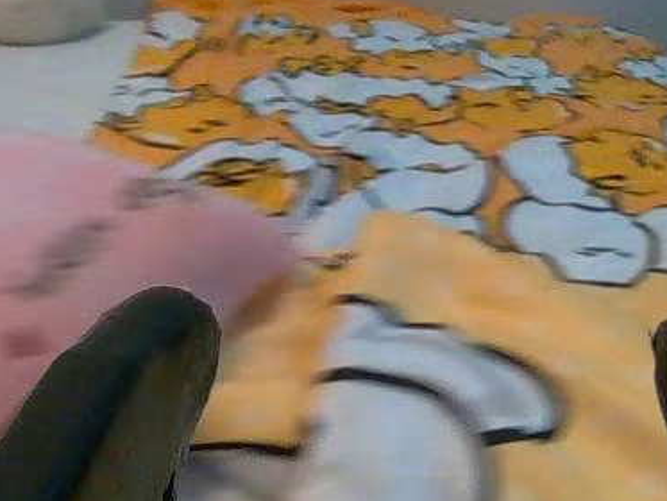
[request] Hey, which is nearer the camera, the point at 326,210 or the point at 462,262?
[reply] the point at 462,262
[request] Can you tell me which is farther away, the point at 88,473 or the point at 181,390?
[reply] the point at 181,390
[request] Could you estimate how far the point at 72,74 is from the camera in cm?
[reply] 87.7 cm
[request] What is the distance between the camera and the point at 526,238 in cm?
[reply] 50.0 cm
